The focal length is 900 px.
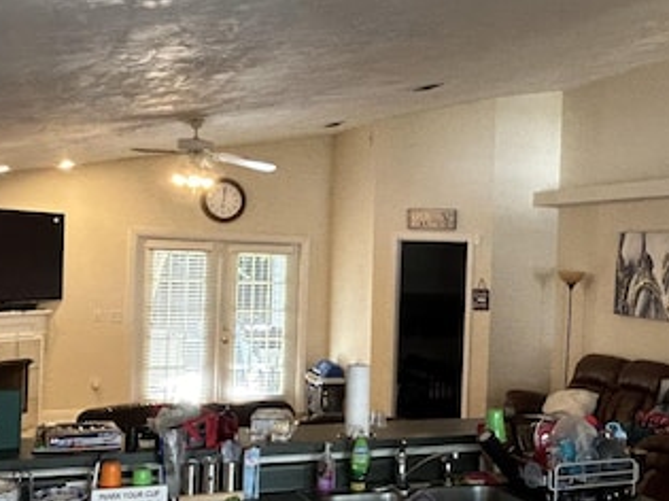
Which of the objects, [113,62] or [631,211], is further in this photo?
[631,211]

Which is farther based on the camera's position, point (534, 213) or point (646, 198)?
point (534, 213)

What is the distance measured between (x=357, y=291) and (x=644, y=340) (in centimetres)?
305

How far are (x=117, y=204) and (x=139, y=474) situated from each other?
6.85 metres

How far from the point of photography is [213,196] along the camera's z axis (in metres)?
9.91

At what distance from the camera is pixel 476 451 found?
3.55 meters

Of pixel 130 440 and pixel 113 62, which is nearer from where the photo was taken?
pixel 130 440

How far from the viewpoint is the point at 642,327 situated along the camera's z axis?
7.47m

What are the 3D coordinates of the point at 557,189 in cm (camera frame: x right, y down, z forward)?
(219, -60, 861)

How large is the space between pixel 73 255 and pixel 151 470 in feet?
22.1

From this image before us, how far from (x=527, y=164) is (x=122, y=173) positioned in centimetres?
418

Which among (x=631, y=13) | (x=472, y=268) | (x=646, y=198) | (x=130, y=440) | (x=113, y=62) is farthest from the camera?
(x=472, y=268)

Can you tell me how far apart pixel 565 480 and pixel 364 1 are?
1910 millimetres

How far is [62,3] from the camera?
285 centimetres

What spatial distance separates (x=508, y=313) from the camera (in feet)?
29.3

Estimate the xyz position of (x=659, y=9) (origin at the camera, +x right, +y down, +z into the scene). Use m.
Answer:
(1.81, -1.35, 4.85)

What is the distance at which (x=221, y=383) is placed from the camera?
995cm

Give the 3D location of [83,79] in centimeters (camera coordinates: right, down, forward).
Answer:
(-113, -78, 430)

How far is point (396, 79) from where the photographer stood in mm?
5766

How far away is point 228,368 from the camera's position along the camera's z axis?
1001cm

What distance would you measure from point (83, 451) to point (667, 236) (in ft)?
17.9

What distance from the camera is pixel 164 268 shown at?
9.82 metres

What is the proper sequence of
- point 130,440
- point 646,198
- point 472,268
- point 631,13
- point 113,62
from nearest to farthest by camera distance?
1. point 130,440
2. point 113,62
3. point 631,13
4. point 646,198
5. point 472,268
